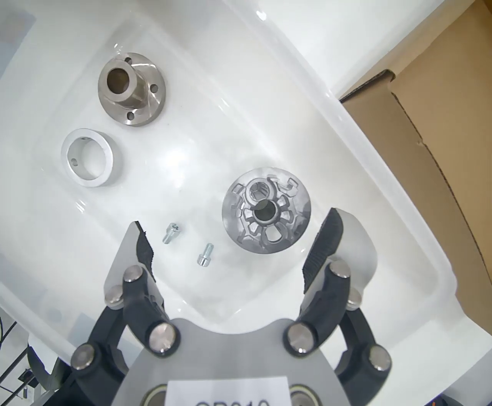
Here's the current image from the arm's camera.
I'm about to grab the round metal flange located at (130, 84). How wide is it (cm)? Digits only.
5.1
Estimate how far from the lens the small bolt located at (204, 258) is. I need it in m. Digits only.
0.197
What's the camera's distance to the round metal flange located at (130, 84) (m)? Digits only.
0.136
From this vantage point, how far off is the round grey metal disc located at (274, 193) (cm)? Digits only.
12.3
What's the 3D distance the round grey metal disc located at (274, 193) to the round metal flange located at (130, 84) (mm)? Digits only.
138
